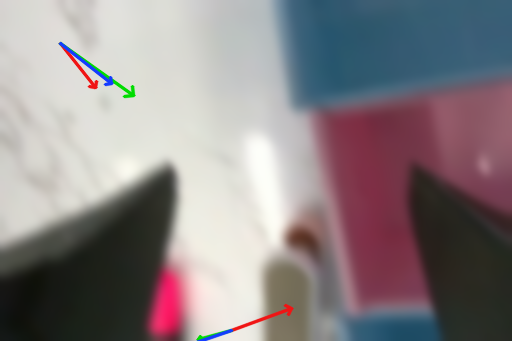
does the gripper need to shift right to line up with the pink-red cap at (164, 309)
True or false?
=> false
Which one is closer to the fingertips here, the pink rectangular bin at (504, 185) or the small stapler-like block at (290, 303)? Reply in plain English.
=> The small stapler-like block is nearer.
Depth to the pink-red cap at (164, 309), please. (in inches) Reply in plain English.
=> About 10.2in.
